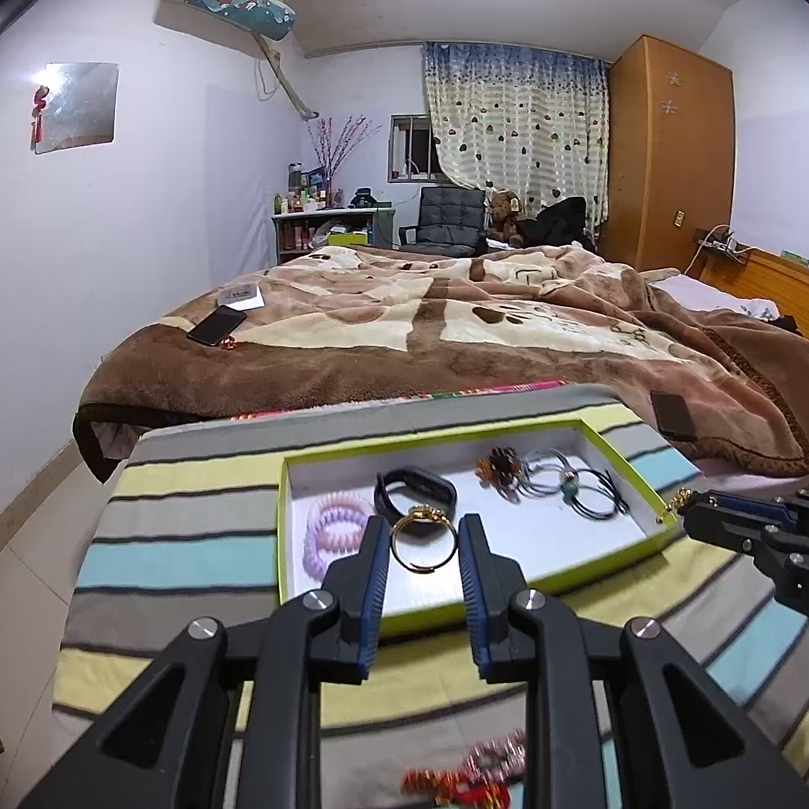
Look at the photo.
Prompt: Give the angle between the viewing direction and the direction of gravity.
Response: 59°

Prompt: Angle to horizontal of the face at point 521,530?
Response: 1°

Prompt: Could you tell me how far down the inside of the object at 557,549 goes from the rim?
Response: 31 millimeters

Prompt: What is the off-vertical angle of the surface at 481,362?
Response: 80°

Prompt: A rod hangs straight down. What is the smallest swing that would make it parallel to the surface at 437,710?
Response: 90°

